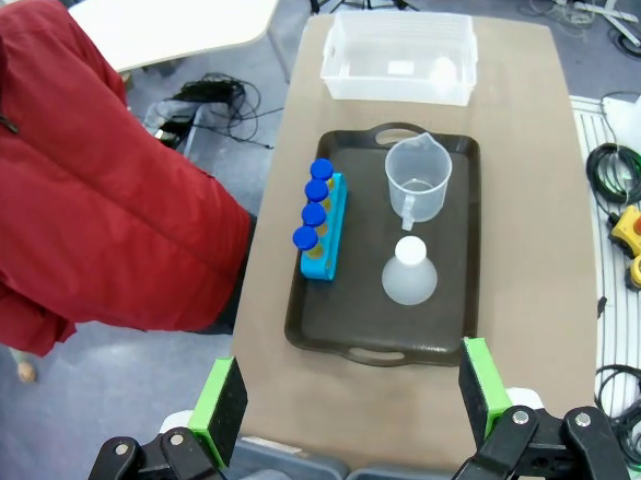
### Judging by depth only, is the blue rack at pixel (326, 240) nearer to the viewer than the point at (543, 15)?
Yes

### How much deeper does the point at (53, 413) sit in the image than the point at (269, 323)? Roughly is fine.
1.0 metres

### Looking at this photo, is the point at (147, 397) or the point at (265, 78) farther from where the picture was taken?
The point at (265, 78)

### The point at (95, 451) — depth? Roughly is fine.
1.5 metres

